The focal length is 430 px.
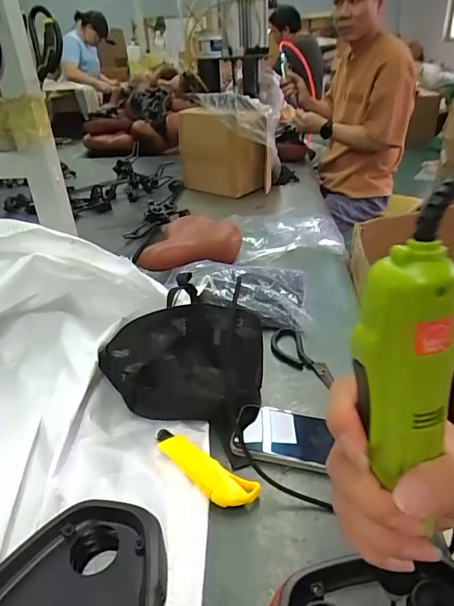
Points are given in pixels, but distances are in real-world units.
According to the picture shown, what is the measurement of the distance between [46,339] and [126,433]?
207 mm

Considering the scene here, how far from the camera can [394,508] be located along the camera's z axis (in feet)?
0.772

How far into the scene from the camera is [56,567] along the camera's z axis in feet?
1.242

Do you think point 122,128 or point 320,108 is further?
point 122,128

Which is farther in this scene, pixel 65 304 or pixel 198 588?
pixel 65 304

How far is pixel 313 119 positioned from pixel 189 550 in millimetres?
1604

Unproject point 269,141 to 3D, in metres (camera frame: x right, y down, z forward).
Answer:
(0.127, -0.485, 1.300)

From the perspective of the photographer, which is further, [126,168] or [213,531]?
[126,168]

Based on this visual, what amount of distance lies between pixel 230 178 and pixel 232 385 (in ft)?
3.229

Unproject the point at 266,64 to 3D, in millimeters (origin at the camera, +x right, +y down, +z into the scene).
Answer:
(224, -1352, 2457)

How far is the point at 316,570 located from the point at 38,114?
0.671m

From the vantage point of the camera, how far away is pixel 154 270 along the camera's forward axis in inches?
34.59

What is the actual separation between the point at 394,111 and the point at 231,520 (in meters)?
1.520

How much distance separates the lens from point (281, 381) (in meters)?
0.633

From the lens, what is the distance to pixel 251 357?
58.2 centimetres

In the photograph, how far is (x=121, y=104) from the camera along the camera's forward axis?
7.084 feet

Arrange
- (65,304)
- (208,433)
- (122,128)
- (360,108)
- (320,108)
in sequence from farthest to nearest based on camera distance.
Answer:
(122,128) → (320,108) → (360,108) → (65,304) → (208,433)

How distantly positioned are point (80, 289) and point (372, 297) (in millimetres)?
573

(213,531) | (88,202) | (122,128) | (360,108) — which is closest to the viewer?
(213,531)

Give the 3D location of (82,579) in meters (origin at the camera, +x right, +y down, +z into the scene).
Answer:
(-0.123, 0.235, 0.369)

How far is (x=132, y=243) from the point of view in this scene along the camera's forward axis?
1065 mm

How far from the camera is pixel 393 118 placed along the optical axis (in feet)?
5.058

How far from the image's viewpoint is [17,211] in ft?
4.292
